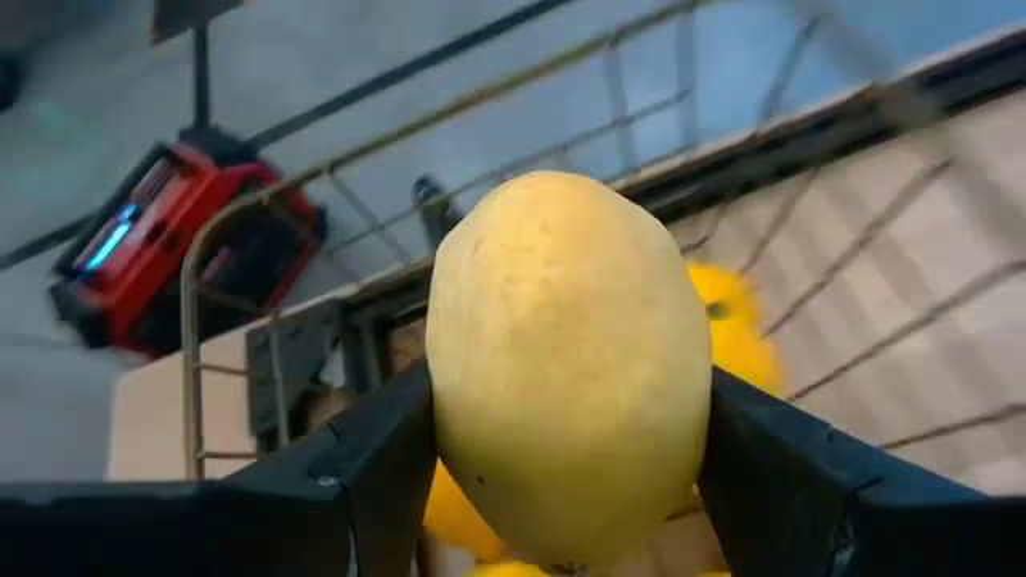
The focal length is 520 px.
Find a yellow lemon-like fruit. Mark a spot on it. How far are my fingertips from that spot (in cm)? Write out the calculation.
Where the fingertips would meet: pixel (565, 384), depth ~ 11.0 cm
Yellow lemon-like fruit: pixel (571, 369), depth ~ 8.4 cm
Forward = object depth - fingertip depth = 8.4 - 11.0 = -2.6 cm
Right of the fingertips ~ -0.1 cm
Down from the fingertips ~ -0.7 cm
Straight-line distance = sqrt(forward**2 + right**2 + down**2) = sqrt((-2.6)**2 + (-0.1)**2 + (-0.7)**2) = 2.7 cm
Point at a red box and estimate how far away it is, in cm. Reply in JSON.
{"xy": [161, 255], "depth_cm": 109.2}
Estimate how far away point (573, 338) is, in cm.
8.4
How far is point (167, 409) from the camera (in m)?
0.32
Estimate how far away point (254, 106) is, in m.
1.73
